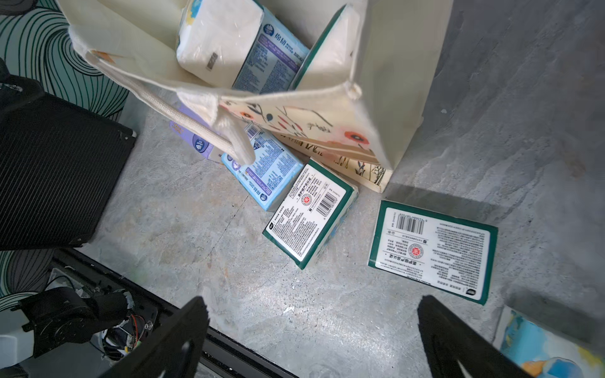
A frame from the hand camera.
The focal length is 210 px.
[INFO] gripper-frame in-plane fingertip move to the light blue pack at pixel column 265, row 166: 7.6 cm to the left; 4.7 cm down.
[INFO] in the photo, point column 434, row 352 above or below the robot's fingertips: Below.
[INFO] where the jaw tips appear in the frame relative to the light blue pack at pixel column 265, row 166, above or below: Below.
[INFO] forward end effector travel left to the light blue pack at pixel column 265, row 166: 27.9 cm.
